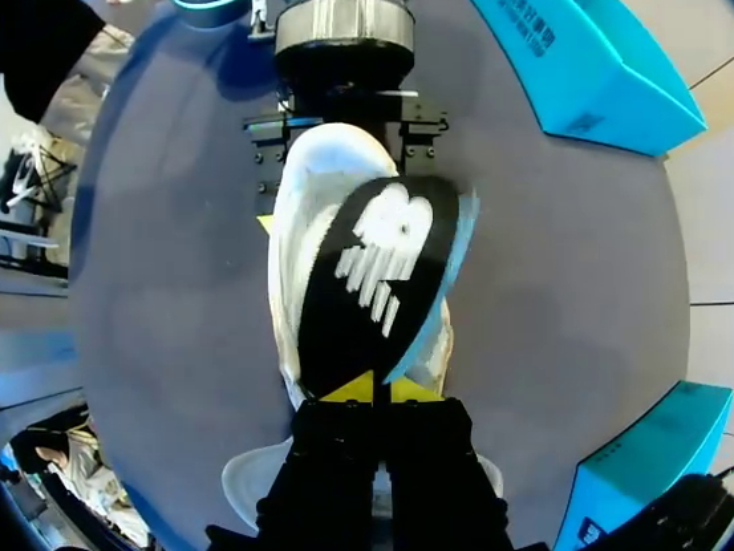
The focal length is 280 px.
Compare the depth of the surface at <509, 68> and the surface at <405, 126>; which is closer to the camera?

the surface at <405, 126>

How far away from the viewer does the surface at <550, 178> sit? No need to be exact.

9 inches

Which sits closer to the camera, the surface at <510, 355> or the surface at <313, 428>, in this frame?

the surface at <313, 428>

Guess how far the surface at <267, 290> is from the lens. No need to be exact.

9 inches

Measure the straight-line distance from the surface at <313, 428> to the surface at <510, 355>. No need to be exact.

8 inches

Camera-to-surface at <589, 307> range? No need to be exact.

9 inches

The surface at <550, 178> is how far from the surface at <509, 68>? No need to be exact.

6 inches

